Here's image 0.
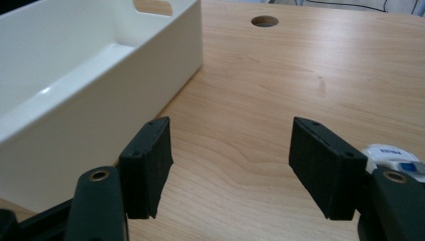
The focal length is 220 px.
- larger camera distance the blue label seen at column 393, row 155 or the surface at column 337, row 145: blue label seen at column 393, row 155
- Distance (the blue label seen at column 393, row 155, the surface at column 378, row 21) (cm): 30.7
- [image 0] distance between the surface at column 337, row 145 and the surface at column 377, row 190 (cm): 1.8
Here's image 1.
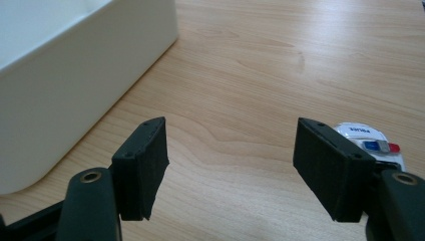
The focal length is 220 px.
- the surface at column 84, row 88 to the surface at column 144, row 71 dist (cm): 8.2
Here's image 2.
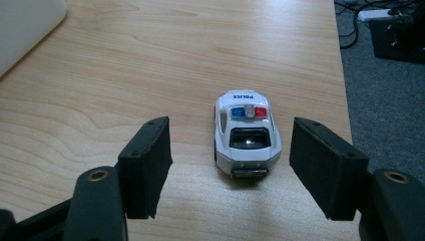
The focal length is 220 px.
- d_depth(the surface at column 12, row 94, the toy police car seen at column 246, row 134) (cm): 6.0
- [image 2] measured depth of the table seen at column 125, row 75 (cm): 19.9
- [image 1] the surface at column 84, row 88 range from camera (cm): 17.9
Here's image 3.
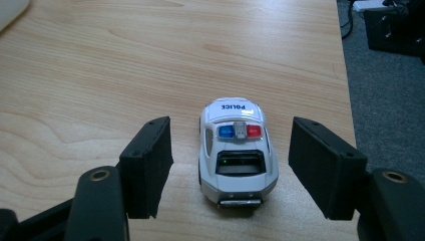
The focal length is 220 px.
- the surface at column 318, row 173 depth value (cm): 7.8
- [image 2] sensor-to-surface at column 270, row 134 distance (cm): 12.7
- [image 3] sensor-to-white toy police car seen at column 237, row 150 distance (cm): 10.5
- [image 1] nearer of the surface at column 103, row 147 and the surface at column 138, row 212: surface at column 138, row 212
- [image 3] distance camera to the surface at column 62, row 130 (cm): 14.7
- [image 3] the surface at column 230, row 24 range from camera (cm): 20.3
